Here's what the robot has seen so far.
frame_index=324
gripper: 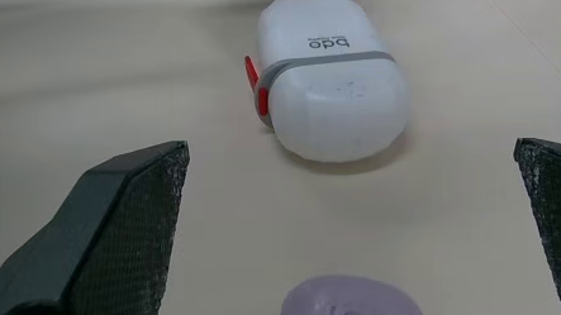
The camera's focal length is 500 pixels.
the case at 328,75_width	6.9 cm
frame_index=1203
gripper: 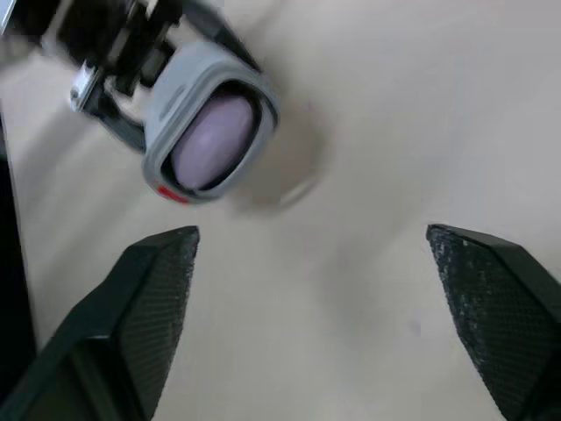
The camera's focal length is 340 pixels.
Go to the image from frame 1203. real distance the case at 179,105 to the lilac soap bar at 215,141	2.1 cm
